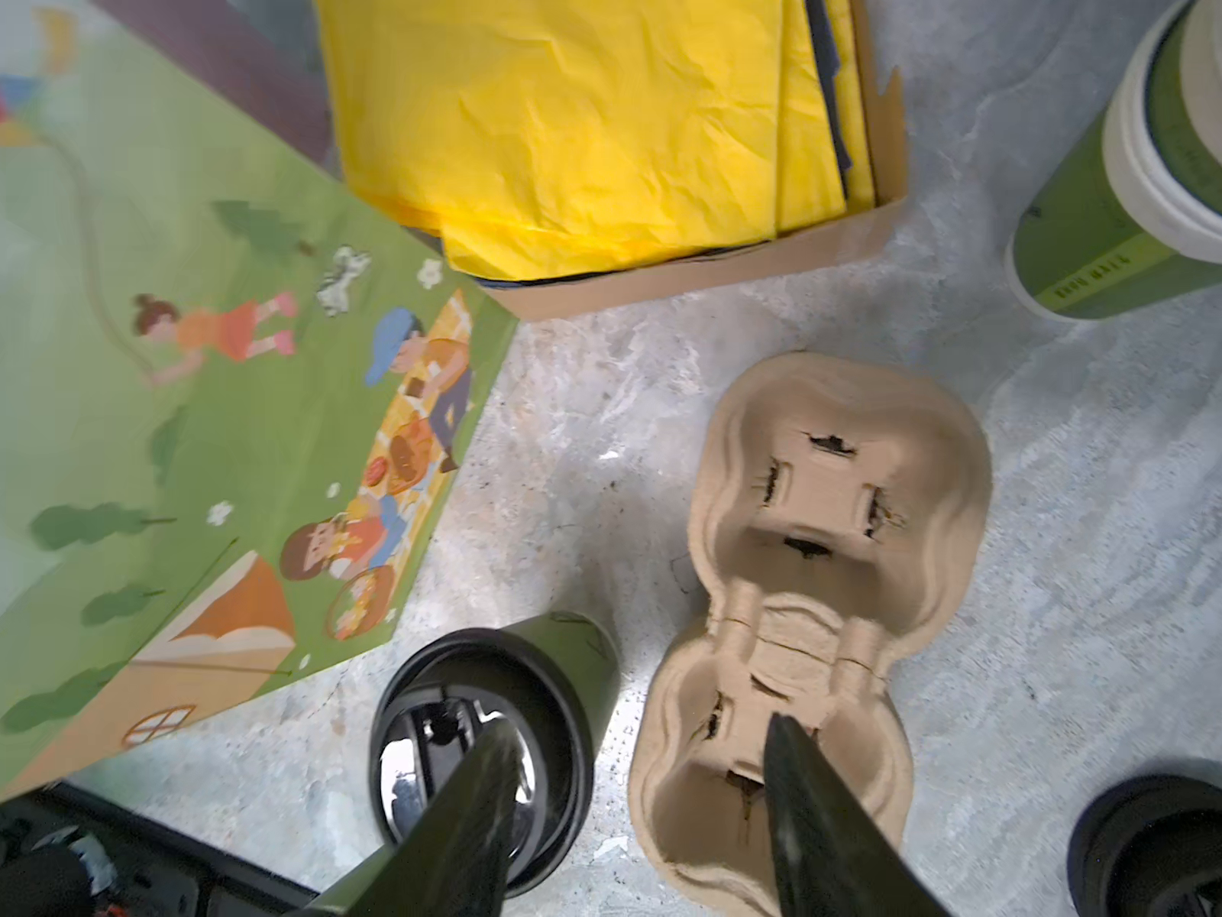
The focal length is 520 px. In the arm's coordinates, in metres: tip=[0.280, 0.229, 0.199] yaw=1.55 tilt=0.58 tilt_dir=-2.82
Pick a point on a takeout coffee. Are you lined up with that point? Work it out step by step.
Takeout coffee: at (431, 698)
Where the gripper would land: (707, 575)
Error right in the picture ≈ -0.085 m
Error up in the picture ≈ -0.022 m
Picture right, in the arm's axes = (cos(yaw), sin(yaw)) = (cos(1.55), sin(1.55)) = (0.021, 1.000)
Picture up, in the arm's axes = (-sin(yaw), cos(yaw)) = (-1.000, 0.021)
Move = error right · picture right + error up · picture up = -0.085 · (0.021, 1.000) + (-0.022) · (-1.000, 0.021) = (0.020, -0.085) m
New position = tip + move = (0.280, 0.229) + (0.020, -0.085) = (0.300, 0.144) m
Length of the move = √(0.020² + (-0.085)²) = 0.087 m
Lined up (within 0.02 m)? 0.087 ≥ 0.02, so no
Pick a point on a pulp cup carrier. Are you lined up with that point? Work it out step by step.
Pulp cup carrier: at (820, 509)
Where the gripper would land: (707, 575)
Error right in the picture ≈ 0.054 m
Error up in the picture ≈ 0.035 m
Picture right, in the arm's axes = (cos(yaw), sin(yaw)) = (cos(1.55), sin(1.55)) = (0.021, 1.000)
Picture up, in the arm's axes = (-sin(yaw), cos(yaw)) = (-1.000, 0.021)
Move = error right · picture right + error up · picture up = 0.054 · (0.021, 1.000) + 0.035 · (-1.000, 0.021) = (-0.034, 0.055) m
New position = tip + move = (0.280, 0.229) + (-0.034, 0.055) = (0.246, 0.284) m
Length of the move = √((-0.034)² + 0.055²) = 0.065 m
Lined up (within 0.02 m)? 0.065 ≥ 0.02, so no
